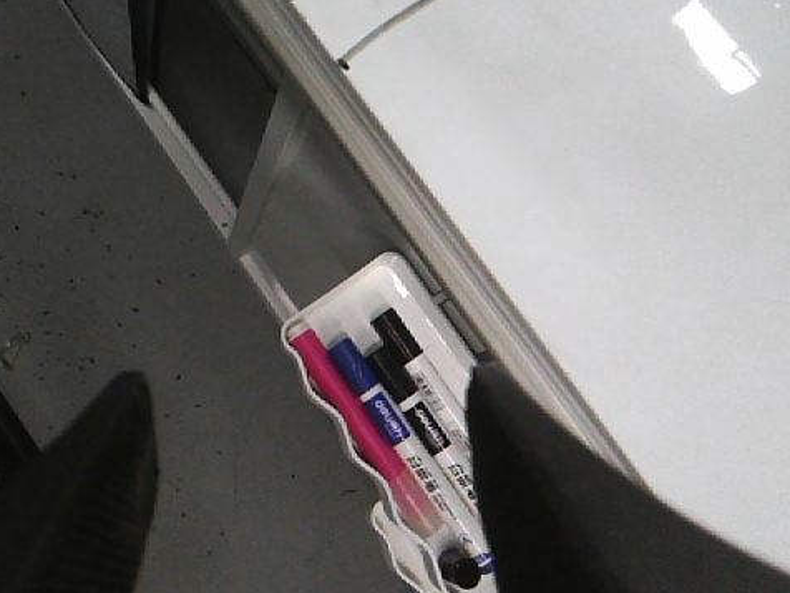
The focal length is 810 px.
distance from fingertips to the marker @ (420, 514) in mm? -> 353mm
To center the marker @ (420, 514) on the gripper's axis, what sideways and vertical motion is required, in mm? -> right by 58mm; down by 239mm
